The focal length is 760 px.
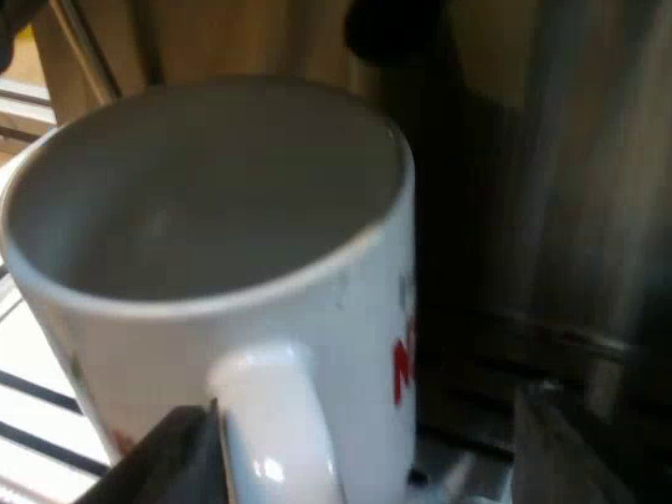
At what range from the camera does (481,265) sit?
0.810 feet

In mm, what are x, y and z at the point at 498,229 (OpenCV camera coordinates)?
(51, -7, 235)

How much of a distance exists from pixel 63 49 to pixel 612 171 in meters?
0.187

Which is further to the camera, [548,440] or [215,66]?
[215,66]

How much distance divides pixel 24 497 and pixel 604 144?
0.612ft

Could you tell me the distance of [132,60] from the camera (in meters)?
0.254

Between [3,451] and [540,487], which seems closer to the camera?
[540,487]

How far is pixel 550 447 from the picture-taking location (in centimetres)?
10.7

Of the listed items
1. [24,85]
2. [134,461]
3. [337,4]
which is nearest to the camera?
[134,461]

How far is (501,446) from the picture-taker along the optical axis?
0.214m

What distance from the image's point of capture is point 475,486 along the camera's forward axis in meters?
0.205

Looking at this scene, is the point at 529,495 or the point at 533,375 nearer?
the point at 529,495

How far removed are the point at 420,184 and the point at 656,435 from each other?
0.100 m

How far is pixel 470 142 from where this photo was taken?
0.221 metres

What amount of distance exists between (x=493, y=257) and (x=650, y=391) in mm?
61

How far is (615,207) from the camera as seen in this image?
0.697ft

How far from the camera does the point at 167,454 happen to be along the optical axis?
0.334ft

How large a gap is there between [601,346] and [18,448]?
18.0 centimetres

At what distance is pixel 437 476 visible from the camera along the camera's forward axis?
0.684 ft

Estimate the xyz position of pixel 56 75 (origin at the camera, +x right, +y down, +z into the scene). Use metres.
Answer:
(-0.100, -0.063, 0.280)

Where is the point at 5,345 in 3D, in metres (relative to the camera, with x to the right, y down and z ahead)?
(-0.110, 0.031, 0.257)

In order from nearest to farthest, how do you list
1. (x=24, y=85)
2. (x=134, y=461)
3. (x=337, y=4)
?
(x=134, y=461) → (x=337, y=4) → (x=24, y=85)
